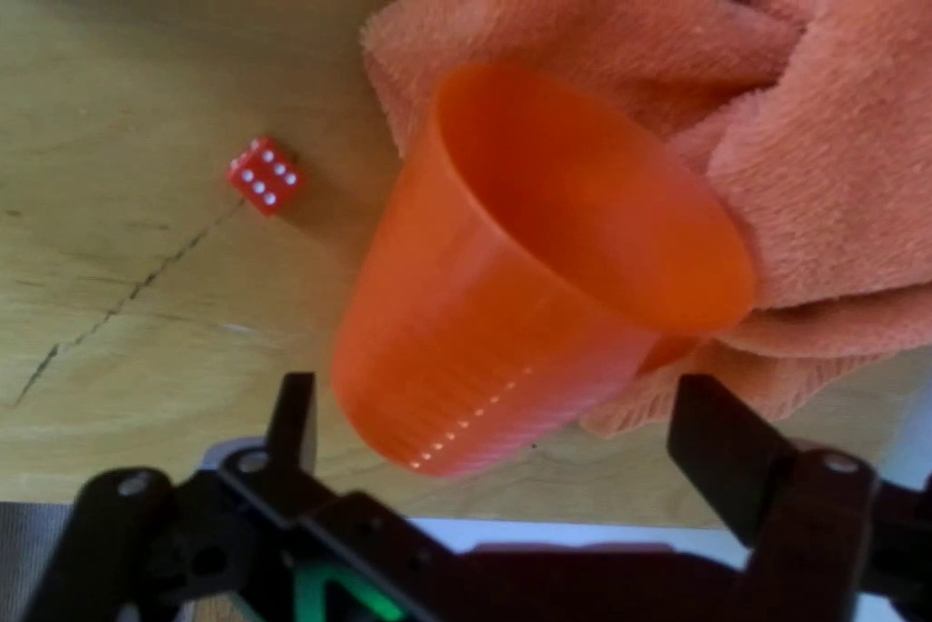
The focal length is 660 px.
Of the red die @ (x=266, y=176) and the orange cup @ (x=470, y=306), the shallower in depth is the orange cup.
The physical width of the red die @ (x=266, y=176) comes out to 0.017 m.
